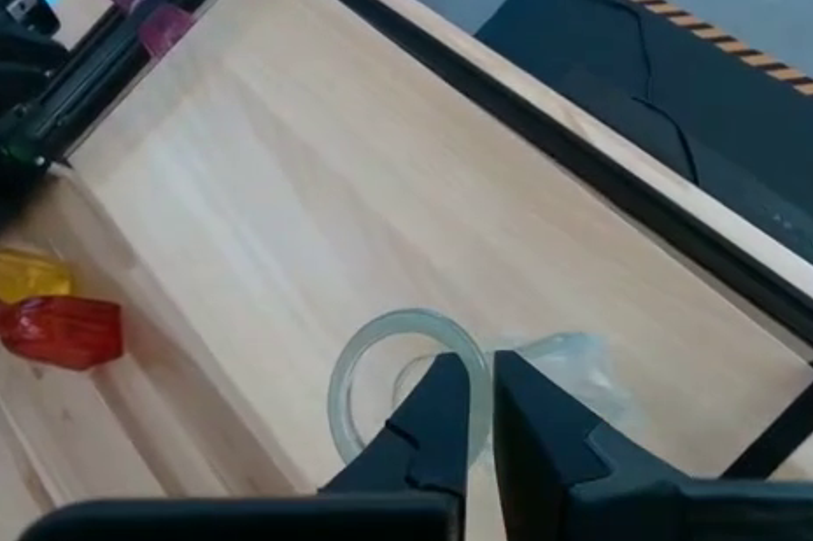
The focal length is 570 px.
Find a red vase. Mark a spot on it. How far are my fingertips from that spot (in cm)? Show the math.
Where the fingertips would meet: at (480, 376), depth: about 10.9 cm
Red vase: at (56, 330), depth: about 45.4 cm
Forward = object depth - fingertip depth = 45.4 - 10.9 = 34.5 cm
Right of the fingertips: about -30.7 cm
Down from the fingertips: about 2.2 cm
Total distance = sqrt(forward^2 + right^2 + down^2) = sqrt(34.5^2 + (-30.7)^2 + 2.2^2) = 46.2 cm
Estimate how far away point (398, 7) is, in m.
0.51
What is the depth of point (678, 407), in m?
0.24
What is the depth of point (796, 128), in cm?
120.5
